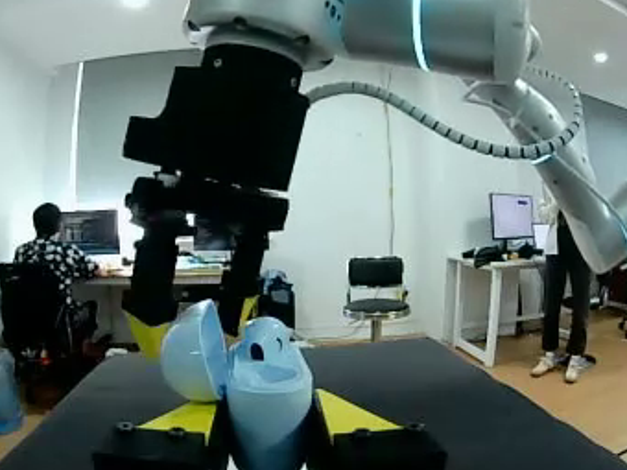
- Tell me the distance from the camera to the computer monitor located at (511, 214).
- Approximately 257.6 centimeters
